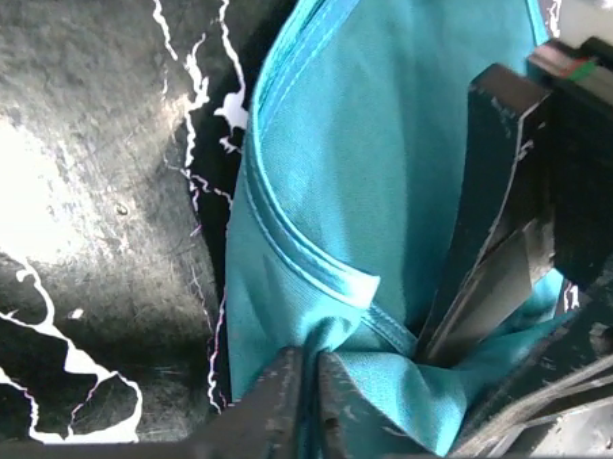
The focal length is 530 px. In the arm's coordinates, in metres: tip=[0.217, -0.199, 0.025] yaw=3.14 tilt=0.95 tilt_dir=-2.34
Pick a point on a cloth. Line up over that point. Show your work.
Cloth: at (349, 188)
Going straight down, the gripper lands at: (271, 347)
Offset right in the picture: about 0.032 m
Offset up in the picture: about 0.047 m
Picture right, in the arm's axes = (cos(yaw), sin(yaw)) = (cos(3.14), sin(3.14)) = (-1.000, 0.002)
Picture up, in the arm's axes = (-sin(yaw), cos(yaw)) = (-0.002, -1.000)
Move = offset right * picture right + offset up * picture up = 0.032 * (-1.000, 0.002) + 0.047 * (-0.002, -1.000) = (-0.032, -0.047) m
New position = tip + move = (0.217, -0.199) + (-0.032, -0.047) = (0.185, -0.246) m
Distance to move = sqrt((-0.032)^2 + (-0.047)^2) = 0.057 m
Lined up already (within 0.02 m)? 0.057 >= 0.02, so no
